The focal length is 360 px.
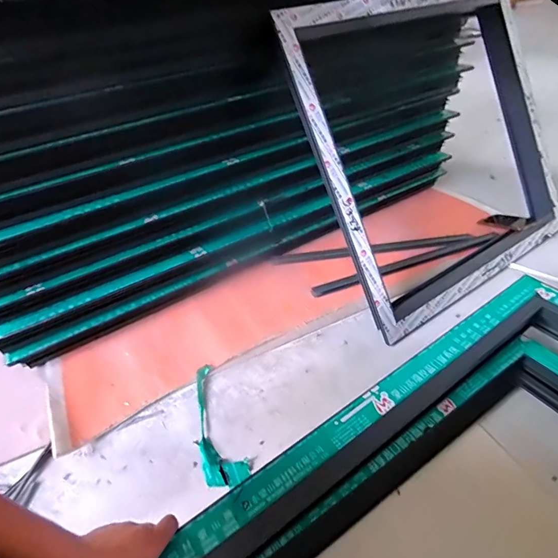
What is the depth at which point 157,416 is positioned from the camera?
0.715 meters

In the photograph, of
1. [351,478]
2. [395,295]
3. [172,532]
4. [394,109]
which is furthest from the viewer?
[394,109]

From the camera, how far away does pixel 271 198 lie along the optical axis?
37.78 inches

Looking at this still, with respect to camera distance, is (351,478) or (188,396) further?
(188,396)

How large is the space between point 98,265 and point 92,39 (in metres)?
0.420

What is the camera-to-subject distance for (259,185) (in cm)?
90.7

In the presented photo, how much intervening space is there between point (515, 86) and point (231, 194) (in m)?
0.861

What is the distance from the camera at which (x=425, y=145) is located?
3.890ft

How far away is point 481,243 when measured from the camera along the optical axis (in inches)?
40.75

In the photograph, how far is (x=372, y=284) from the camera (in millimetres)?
783

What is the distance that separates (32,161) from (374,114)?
0.823 meters

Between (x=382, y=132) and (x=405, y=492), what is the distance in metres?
0.903

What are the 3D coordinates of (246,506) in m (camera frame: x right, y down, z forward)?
(-0.041, 0.288, 0.461)

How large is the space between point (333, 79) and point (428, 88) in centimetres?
35.5

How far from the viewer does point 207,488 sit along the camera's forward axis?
1.987 ft

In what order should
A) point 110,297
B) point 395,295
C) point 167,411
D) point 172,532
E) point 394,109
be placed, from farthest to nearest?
point 394,109 → point 395,295 → point 110,297 → point 167,411 → point 172,532

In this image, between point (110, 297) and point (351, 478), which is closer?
point (351, 478)

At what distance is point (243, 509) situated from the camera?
45.9 cm

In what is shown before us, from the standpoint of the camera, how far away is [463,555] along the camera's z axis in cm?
56.7

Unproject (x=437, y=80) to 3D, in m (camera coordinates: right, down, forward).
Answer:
(0.457, -0.572, 1.060)

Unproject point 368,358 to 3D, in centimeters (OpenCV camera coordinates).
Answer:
(19.4, 17.4, 79.9)

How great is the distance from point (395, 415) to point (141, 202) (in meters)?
0.629

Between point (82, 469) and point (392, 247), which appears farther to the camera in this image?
point (392, 247)
